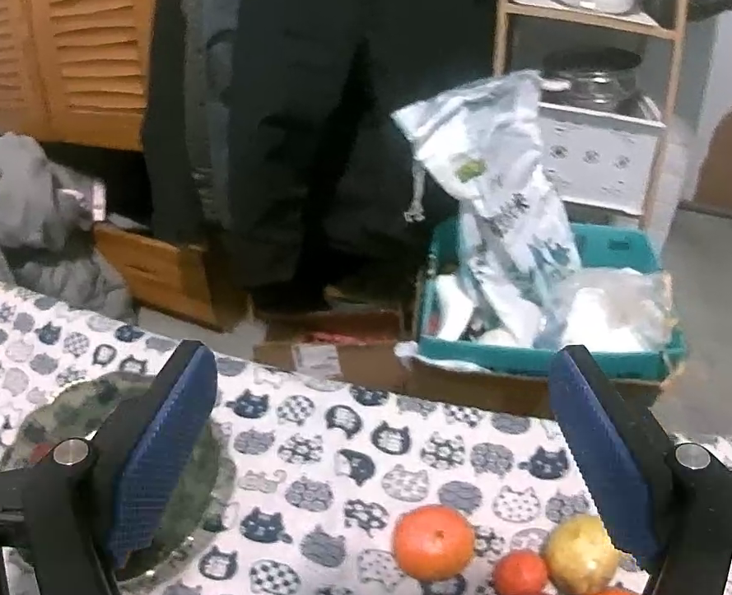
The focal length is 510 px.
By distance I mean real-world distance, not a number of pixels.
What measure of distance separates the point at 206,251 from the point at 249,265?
27.0 centimetres

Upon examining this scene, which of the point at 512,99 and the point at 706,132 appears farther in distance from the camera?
the point at 706,132

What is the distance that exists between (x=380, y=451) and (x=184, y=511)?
0.20 meters

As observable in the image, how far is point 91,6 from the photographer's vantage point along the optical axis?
688mm

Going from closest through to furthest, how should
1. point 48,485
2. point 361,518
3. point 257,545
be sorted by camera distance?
1. point 48,485
2. point 257,545
3. point 361,518

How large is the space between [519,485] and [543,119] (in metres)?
0.54

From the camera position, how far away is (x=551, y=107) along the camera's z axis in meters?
0.69

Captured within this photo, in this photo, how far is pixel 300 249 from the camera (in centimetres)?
76.5

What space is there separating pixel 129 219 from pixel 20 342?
22.53 inches

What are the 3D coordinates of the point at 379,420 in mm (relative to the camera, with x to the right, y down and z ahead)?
(13, 121, 487)

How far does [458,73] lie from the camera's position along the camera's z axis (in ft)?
2.18

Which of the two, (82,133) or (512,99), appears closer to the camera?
(512,99)

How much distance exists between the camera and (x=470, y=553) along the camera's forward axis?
0.36 m

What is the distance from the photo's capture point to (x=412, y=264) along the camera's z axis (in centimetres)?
76.8

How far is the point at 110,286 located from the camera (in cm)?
105.3

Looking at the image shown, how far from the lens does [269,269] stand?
741 mm

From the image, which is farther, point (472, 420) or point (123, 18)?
point (123, 18)

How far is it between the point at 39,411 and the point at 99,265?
2.202ft

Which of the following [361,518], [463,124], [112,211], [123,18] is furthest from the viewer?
[112,211]

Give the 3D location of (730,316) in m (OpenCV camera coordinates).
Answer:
(0.949, 0.088, 1.086)

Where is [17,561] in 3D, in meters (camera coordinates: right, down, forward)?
(-0.328, 0.268, 0.353)

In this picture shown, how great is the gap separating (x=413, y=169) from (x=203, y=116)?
1.008ft

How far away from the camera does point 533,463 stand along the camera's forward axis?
446mm
